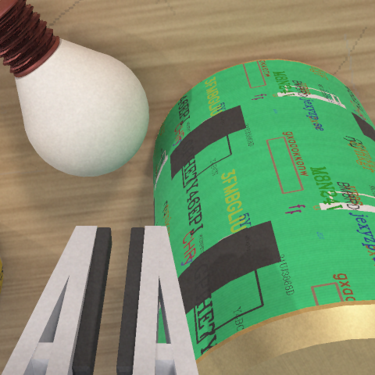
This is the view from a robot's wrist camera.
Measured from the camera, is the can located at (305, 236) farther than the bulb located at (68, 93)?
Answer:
Nope
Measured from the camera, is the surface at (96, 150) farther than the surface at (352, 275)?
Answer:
Yep
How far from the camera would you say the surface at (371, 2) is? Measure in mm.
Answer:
185 millimetres
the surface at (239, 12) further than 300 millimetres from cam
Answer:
Nope
